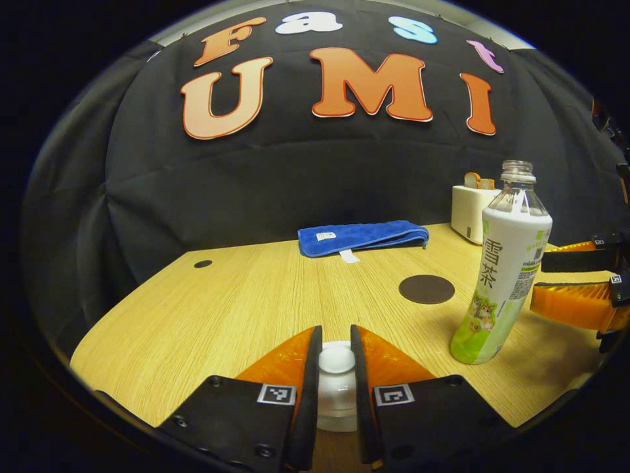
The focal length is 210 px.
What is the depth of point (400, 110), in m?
0.470
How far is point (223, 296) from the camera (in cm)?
35.7
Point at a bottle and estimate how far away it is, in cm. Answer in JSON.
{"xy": [492, 309], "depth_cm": 13.7}
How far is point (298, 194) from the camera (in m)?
0.599
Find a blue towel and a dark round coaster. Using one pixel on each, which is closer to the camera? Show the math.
Blue towel: pixel (323, 240), depth ≈ 58.0 cm
Dark round coaster: pixel (425, 288), depth ≈ 34.0 cm
Depths: 34.0 < 58.0
Answer: dark round coaster
